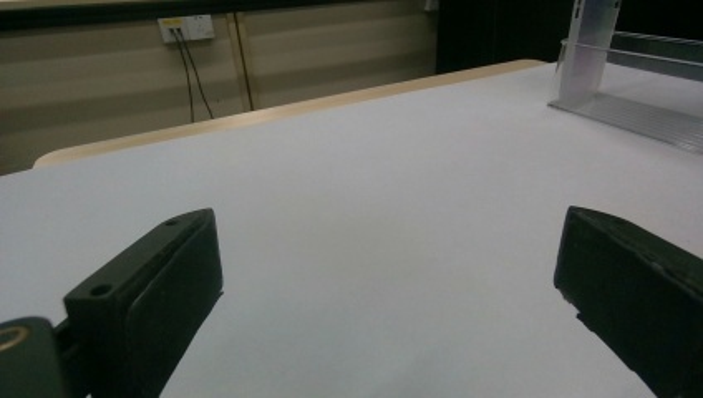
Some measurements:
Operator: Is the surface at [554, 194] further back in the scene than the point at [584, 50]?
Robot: Nope.
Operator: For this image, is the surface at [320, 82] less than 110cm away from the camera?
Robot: Nope.
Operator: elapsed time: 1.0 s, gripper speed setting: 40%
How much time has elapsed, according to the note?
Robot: 1.0 s
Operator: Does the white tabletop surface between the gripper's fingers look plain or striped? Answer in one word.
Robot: Plain
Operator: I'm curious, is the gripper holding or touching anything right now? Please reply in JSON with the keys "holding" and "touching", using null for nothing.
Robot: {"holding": null, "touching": null}
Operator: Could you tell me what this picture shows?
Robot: Two dark gripper fingers reach over a mostly bare white tabletop, with a clear plastic structure at the upper right and a wall socket with cables in the background.
